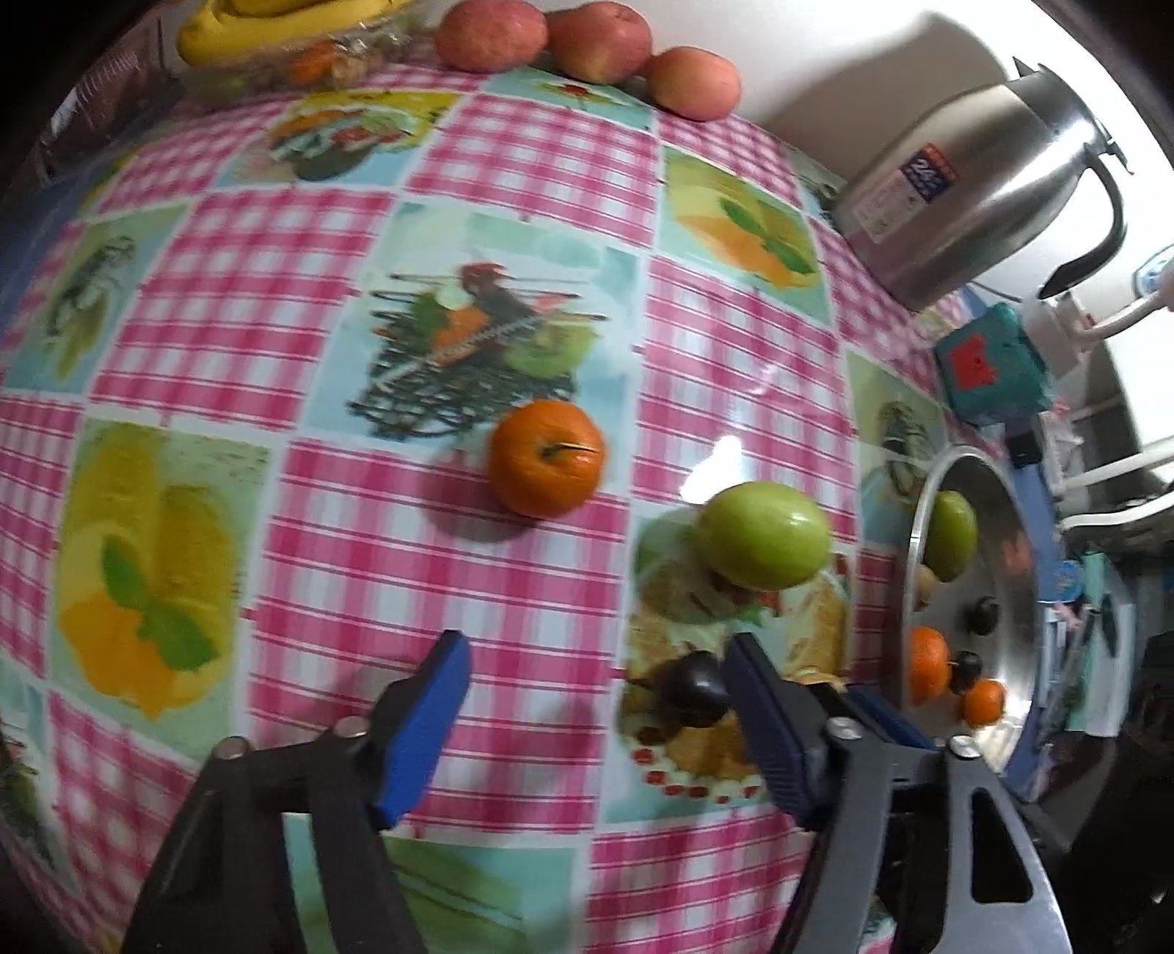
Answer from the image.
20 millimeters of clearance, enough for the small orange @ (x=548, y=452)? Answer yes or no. no
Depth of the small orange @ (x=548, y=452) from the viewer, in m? Around 0.126 meters.
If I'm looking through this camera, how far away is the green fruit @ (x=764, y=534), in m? Estimated at 0.138 meters.
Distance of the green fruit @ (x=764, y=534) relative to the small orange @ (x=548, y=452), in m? Around 0.073 meters.
